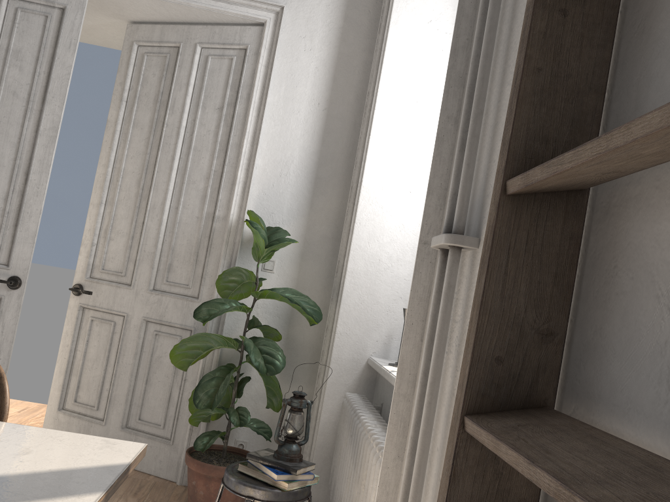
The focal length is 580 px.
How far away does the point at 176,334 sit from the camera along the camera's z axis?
353 cm

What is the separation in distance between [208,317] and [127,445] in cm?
153

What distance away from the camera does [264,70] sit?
355 cm

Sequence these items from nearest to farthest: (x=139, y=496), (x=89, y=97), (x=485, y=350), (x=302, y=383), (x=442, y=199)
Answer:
(x=485, y=350)
(x=442, y=199)
(x=139, y=496)
(x=302, y=383)
(x=89, y=97)

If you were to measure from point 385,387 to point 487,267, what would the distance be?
237cm

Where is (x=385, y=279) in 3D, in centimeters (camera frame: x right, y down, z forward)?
(28, 13, 318)

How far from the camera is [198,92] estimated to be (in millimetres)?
3697

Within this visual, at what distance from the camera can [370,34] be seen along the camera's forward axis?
363cm

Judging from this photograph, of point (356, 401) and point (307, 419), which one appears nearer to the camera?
point (307, 419)

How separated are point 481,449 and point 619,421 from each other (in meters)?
0.15

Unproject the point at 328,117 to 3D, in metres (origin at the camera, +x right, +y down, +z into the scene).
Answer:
(-0.04, -0.86, 3.58)

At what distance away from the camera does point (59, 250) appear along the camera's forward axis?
41.9m

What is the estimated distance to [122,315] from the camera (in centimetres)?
365

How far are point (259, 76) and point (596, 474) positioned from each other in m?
3.43

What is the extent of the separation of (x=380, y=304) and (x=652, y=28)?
2.63m

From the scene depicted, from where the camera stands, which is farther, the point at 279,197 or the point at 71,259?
the point at 71,259

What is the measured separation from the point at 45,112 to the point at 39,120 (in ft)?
0.20

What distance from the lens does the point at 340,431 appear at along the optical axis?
9.53ft

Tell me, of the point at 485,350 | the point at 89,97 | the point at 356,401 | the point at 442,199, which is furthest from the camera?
the point at 89,97

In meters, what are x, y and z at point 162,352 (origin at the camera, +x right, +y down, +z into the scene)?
(-1.05, 0.59, 3.54)

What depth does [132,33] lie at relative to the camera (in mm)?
3893

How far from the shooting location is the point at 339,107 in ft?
11.8

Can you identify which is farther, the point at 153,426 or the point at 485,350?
the point at 153,426
